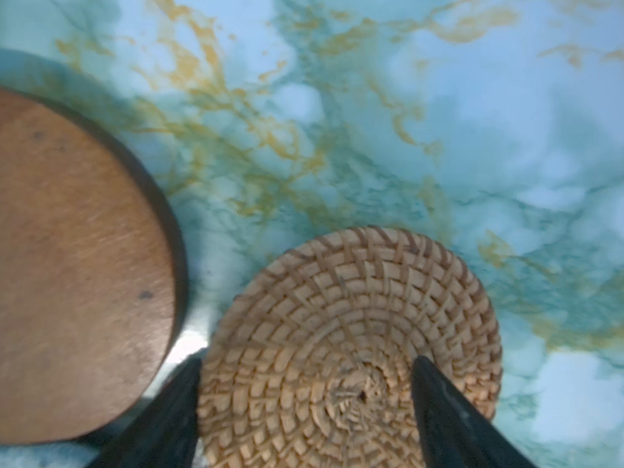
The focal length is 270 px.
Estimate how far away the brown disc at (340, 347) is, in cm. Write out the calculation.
True size ~ 9.7 cm
Endpoints: (209, 347), (500, 347)
Apparent size = 500 - 209 = 291 px
Depth = focal length * true size / apparent size = 270 * 9.7 / 291 = 9.0 cm
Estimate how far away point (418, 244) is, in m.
0.085
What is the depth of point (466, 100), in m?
0.088
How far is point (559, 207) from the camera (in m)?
0.096
